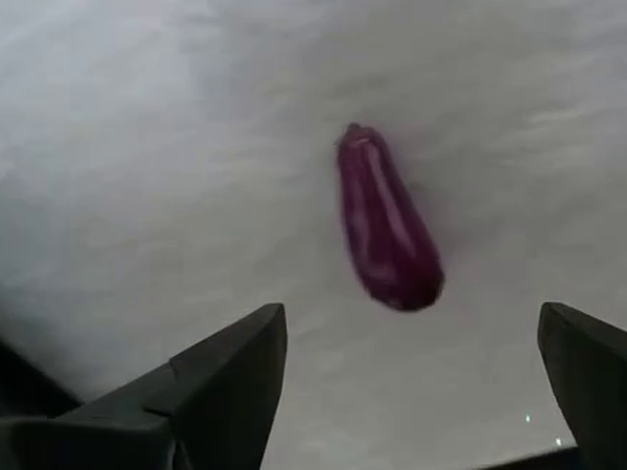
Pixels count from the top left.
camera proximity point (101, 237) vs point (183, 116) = point (183, 116)
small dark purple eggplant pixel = (388, 235)
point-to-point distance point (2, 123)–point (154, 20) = 54 millimeters
